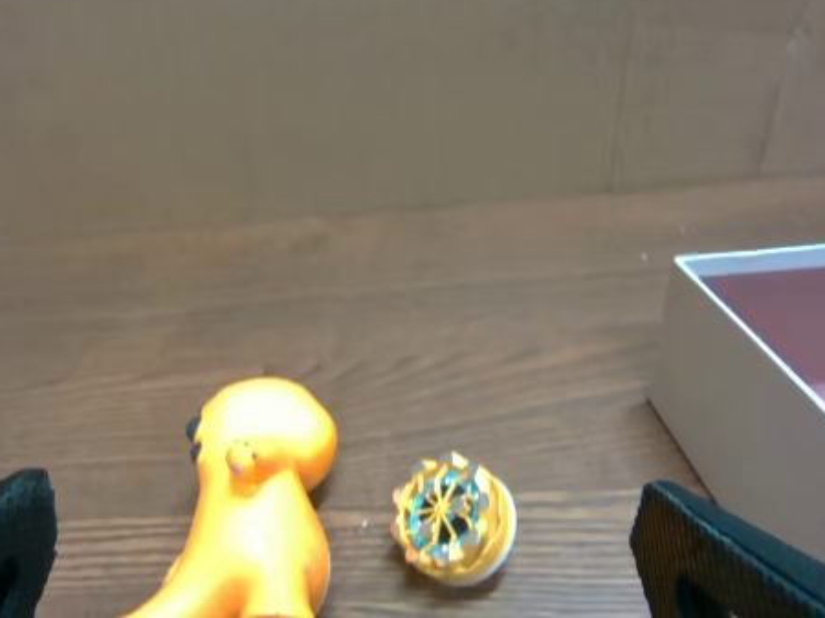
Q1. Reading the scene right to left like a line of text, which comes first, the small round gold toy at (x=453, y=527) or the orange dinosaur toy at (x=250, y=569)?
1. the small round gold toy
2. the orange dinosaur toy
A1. 1.

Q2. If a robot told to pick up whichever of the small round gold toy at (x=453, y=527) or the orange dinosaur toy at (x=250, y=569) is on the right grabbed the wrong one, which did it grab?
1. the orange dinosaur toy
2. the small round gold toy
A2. 1.

